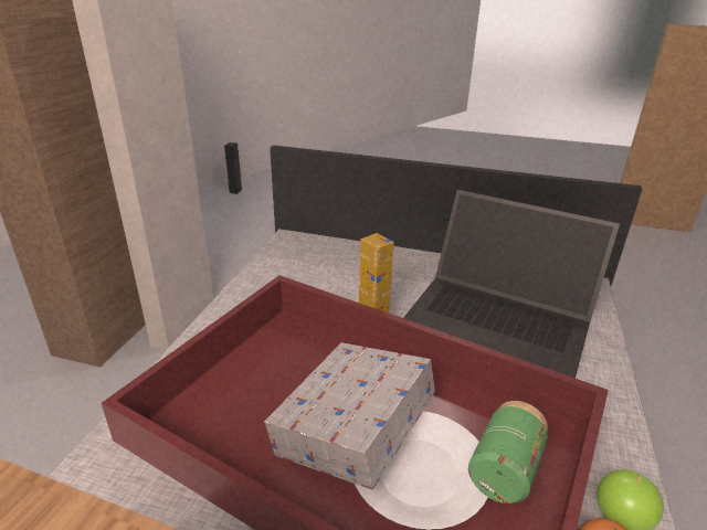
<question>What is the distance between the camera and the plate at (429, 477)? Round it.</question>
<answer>approx. 70 centimetres</answer>
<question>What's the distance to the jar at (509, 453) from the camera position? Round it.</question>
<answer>approx. 62 centimetres</answer>
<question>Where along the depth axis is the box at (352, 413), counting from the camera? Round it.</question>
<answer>approx. 69 centimetres</answer>
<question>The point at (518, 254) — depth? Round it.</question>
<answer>approx. 106 centimetres</answer>
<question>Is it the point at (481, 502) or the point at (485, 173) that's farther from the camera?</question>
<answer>the point at (485, 173)</answer>
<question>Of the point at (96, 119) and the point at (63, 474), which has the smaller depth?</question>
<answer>the point at (63, 474)</answer>
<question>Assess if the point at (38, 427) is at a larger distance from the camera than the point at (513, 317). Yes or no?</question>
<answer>yes</answer>
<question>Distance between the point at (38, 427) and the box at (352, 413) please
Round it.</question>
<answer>approx. 156 centimetres</answer>
